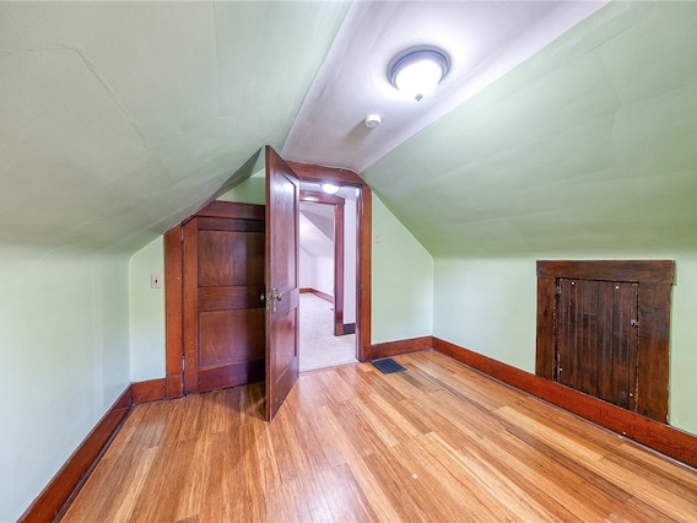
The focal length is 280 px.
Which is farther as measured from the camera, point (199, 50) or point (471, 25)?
point (471, 25)

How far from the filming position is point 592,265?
1934 mm

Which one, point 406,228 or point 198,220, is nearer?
point 198,220

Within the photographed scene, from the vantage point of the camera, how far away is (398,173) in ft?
8.15

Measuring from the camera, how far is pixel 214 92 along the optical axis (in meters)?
0.98

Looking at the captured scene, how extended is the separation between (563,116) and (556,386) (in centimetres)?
192

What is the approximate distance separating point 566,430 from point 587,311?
2.70ft

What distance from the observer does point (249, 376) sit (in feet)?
8.29

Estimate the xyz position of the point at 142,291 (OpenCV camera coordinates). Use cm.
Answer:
(-158, 23, 220)

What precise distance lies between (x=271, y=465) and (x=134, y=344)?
4.74 feet

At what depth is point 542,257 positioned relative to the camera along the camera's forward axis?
221 centimetres

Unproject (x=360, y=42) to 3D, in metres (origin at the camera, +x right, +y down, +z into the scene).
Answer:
(0.05, -0.95, 1.21)

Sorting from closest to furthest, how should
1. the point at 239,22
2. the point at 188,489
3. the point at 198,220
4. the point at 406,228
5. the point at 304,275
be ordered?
the point at 239,22, the point at 188,489, the point at 198,220, the point at 406,228, the point at 304,275

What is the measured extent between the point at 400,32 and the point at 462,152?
3.00 feet

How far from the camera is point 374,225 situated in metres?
3.04

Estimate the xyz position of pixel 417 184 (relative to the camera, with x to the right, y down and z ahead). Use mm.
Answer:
(614, -671, 2439)

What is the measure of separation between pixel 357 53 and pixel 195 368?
97.7 inches

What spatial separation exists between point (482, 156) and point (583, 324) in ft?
4.69

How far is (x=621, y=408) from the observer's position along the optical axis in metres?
1.75

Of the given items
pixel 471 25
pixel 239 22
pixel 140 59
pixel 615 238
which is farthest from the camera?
pixel 615 238

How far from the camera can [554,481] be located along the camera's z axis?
1393mm

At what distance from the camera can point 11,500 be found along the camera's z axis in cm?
104

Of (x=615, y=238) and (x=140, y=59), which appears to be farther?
(x=615, y=238)
